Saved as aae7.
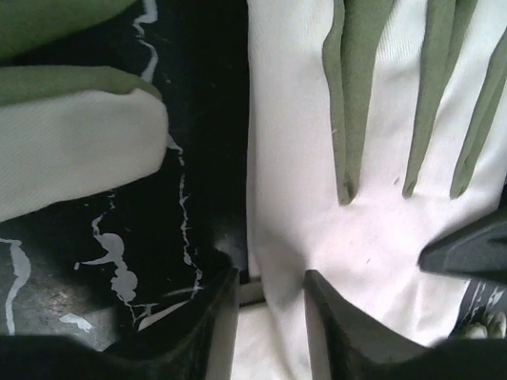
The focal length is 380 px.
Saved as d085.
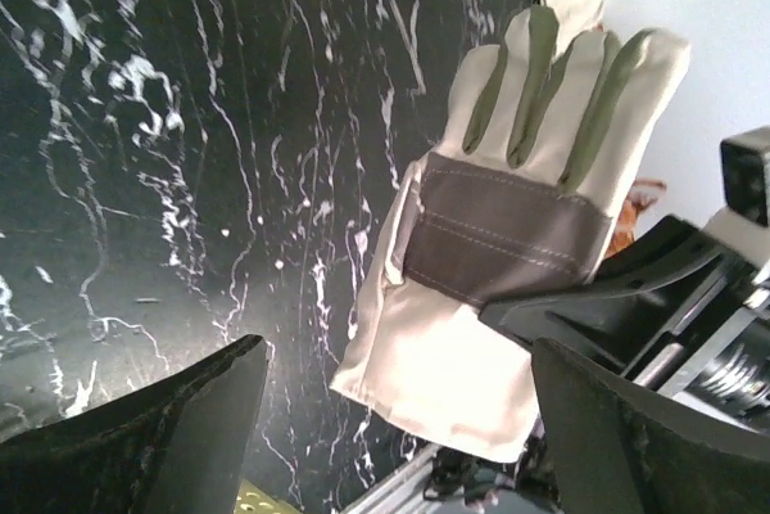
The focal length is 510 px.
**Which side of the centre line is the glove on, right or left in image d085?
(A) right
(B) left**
A

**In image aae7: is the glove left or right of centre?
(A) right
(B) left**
B

